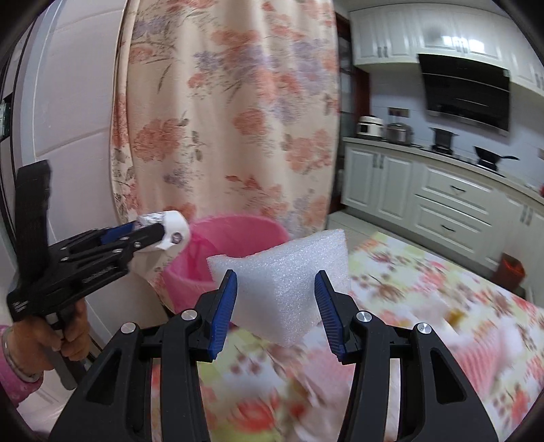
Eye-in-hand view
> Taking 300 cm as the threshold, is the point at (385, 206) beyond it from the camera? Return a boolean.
false
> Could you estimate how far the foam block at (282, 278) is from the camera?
around 11.2 cm
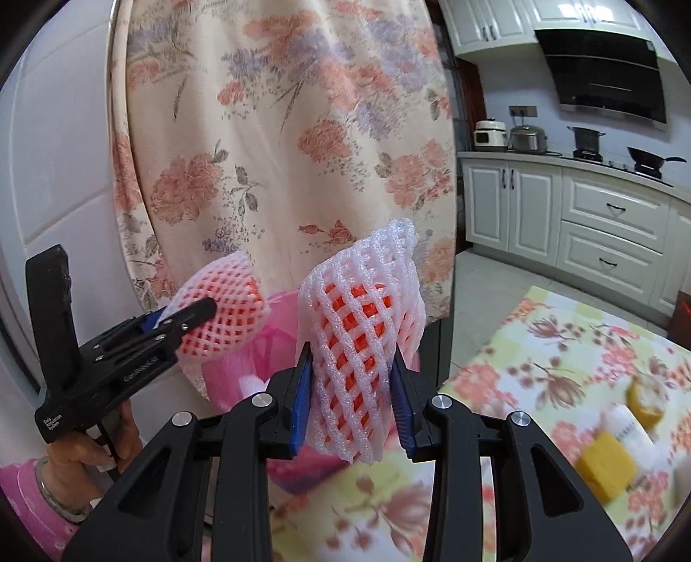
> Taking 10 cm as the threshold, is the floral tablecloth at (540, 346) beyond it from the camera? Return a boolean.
true
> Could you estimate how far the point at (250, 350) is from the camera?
around 34.4 cm
